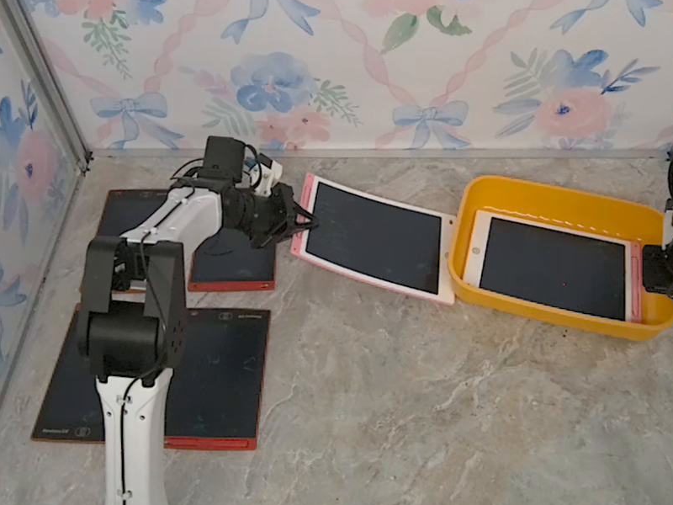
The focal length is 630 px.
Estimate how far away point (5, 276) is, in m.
1.004
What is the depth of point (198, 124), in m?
1.211
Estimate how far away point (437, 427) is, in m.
0.894
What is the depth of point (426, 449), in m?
0.874
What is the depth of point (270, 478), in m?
0.848
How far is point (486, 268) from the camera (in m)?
1.053
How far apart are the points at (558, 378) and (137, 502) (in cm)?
61.5
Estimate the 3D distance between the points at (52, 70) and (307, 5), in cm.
46.4
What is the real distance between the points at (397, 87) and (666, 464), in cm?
73.3
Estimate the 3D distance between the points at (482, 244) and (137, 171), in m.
0.660
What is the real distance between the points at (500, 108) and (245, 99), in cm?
48.1
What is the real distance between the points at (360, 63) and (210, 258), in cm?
43.0
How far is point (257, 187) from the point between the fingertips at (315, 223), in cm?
13.1
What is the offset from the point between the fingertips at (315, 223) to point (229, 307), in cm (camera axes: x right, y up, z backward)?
-13.8, -13.6, 2.0
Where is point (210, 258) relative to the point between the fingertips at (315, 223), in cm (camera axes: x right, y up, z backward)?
-18.1, -6.1, -4.2
